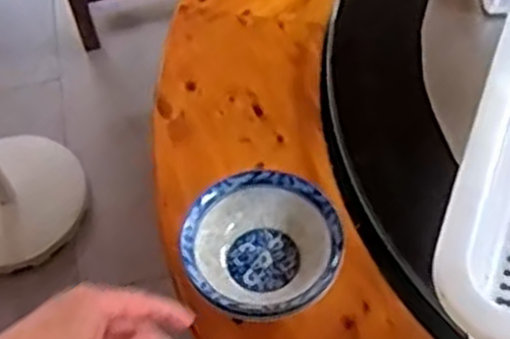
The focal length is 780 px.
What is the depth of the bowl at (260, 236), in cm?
78.1
